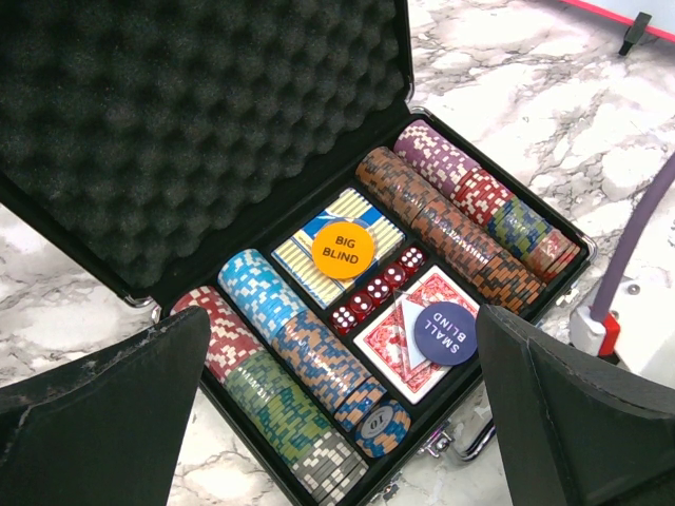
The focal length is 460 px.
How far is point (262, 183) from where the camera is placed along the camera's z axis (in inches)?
14.53

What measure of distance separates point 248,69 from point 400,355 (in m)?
0.23

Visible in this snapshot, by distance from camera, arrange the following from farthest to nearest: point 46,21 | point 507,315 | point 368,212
point 368,212 > point 46,21 > point 507,315

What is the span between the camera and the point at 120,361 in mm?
98

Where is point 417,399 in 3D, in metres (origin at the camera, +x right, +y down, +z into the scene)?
(0.057, 0.104, 0.321)

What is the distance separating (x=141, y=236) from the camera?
0.33 m

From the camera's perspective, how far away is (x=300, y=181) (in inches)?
15.06

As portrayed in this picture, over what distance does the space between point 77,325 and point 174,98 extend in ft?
0.71

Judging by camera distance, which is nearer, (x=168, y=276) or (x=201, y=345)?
(x=201, y=345)

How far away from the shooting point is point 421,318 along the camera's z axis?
334mm

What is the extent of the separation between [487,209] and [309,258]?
14.9 cm

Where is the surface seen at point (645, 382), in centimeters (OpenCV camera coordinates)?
(5.9, 2.5, 8.2)

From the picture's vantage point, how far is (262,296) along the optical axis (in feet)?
1.10

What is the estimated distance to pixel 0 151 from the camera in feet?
0.79

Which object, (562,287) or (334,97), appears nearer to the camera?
(562,287)

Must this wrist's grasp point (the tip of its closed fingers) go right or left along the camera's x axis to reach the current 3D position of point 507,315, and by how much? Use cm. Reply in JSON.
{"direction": "right", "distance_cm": 4.6}

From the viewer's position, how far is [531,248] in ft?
1.14

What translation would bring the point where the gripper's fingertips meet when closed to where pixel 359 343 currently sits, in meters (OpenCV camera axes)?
(0.014, 0.047, 0.192)

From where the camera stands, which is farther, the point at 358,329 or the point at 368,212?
the point at 368,212

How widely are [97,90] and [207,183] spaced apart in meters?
0.10

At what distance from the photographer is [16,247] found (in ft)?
1.38

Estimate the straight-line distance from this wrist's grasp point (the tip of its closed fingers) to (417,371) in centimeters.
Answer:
19.6

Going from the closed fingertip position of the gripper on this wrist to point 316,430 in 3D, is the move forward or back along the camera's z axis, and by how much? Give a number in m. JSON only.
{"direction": "forward", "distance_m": 0.151}

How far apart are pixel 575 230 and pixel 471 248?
92 millimetres

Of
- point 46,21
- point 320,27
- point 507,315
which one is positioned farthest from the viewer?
point 320,27

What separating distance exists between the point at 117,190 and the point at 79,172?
0.03 meters

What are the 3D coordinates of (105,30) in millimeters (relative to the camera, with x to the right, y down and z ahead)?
(-119, -115, 243)
